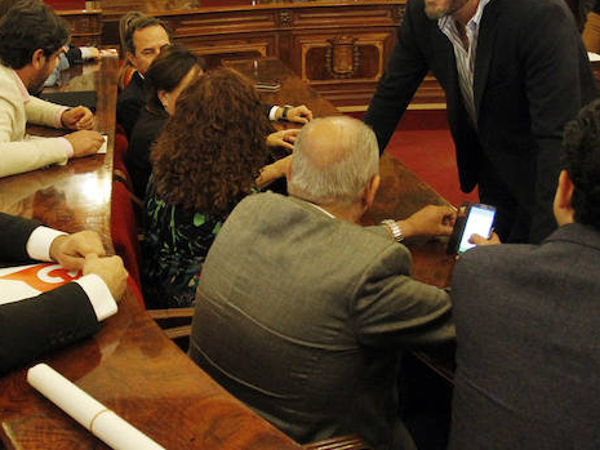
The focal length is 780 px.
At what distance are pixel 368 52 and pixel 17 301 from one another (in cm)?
570

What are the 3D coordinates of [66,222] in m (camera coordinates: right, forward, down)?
(-0.61, 2.00, -0.01)

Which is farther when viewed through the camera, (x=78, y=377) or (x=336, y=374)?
(x=336, y=374)

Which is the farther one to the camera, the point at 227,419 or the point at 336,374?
the point at 336,374

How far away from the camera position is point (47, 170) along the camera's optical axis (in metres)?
2.49

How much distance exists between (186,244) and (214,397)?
1.15m

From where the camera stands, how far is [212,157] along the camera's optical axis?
2.27 metres

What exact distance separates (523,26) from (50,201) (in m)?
1.41

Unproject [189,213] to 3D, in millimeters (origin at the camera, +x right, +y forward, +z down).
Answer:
(-337, 2339, -35)

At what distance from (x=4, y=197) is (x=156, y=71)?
3.26 ft

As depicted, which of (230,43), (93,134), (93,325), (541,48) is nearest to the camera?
(93,325)

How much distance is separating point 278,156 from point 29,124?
41.3 inches

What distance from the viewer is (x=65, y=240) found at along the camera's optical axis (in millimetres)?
1747

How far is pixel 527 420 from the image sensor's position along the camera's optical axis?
4.17 feet

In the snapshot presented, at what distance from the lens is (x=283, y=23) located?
6.61 meters

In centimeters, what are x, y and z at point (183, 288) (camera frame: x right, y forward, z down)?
(-36, 239, 20)

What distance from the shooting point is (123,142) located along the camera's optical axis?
3683 mm

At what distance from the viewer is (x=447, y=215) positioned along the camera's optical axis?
2151mm

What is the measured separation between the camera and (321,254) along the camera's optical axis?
5.00 ft

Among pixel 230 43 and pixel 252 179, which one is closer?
pixel 252 179

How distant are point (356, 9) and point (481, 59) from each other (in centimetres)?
452

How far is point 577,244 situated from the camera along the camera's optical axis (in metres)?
1.28

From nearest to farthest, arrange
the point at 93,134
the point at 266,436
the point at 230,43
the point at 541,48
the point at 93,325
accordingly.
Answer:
the point at 266,436, the point at 93,325, the point at 541,48, the point at 93,134, the point at 230,43
